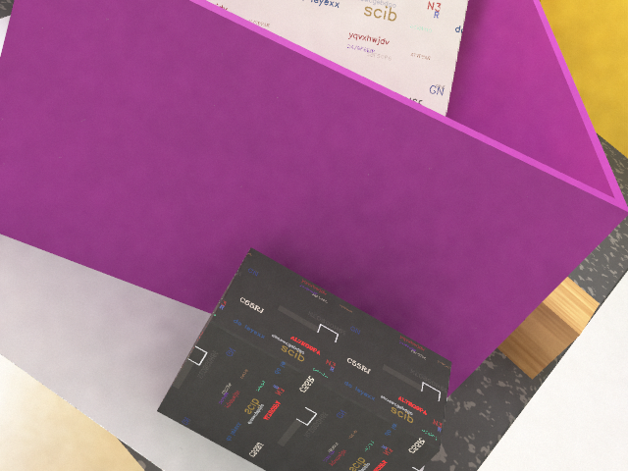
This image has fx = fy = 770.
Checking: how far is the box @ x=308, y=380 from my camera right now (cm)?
34.1 cm
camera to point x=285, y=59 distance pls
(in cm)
33.7 cm
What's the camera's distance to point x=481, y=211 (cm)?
38.4 cm
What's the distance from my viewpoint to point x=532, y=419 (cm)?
189.9 cm
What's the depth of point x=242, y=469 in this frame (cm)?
37.8 cm
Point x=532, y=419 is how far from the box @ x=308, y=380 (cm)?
169.6 cm
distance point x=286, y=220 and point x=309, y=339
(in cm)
6.9 cm
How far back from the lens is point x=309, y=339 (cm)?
35.6 cm
